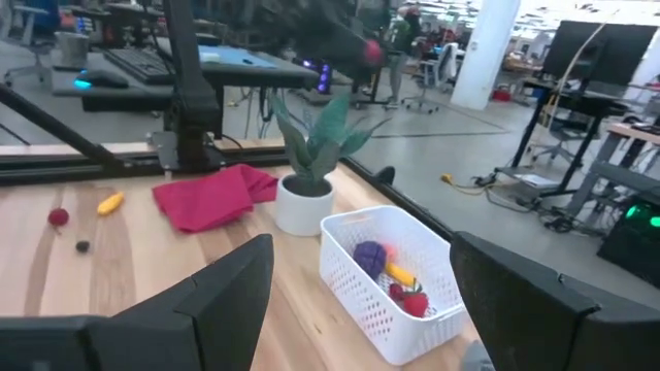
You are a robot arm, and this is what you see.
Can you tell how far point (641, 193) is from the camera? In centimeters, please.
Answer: Approx. 215.0 cm
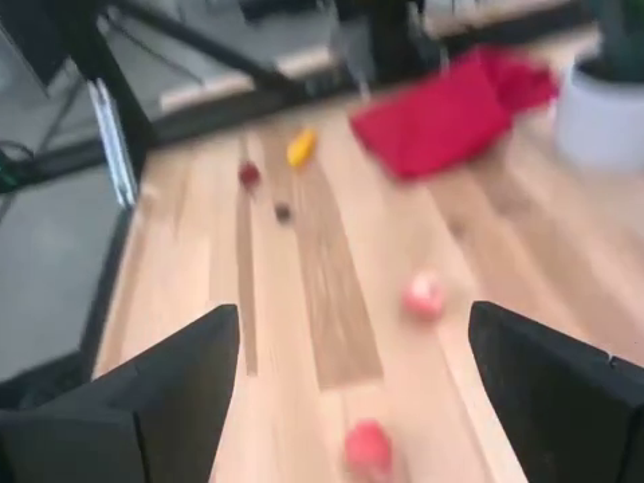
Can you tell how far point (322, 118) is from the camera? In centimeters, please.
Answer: Approx. 56.5 cm
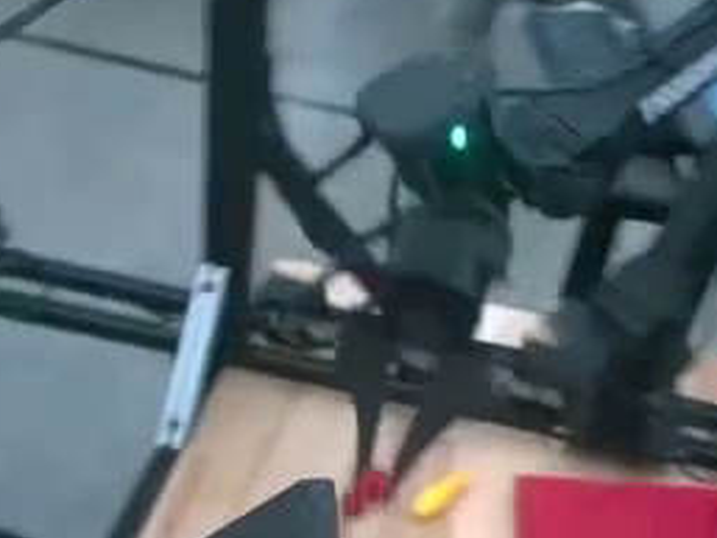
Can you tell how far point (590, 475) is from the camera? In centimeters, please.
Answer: Approx. 77.4 cm
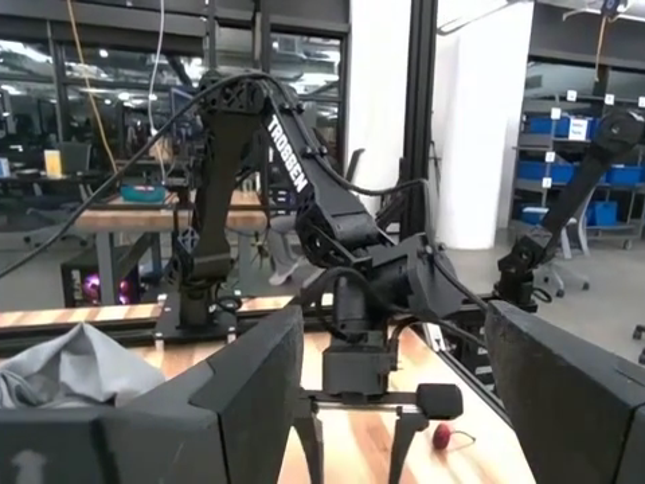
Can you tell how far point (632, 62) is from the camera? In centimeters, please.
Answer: Approx. 498.3 cm
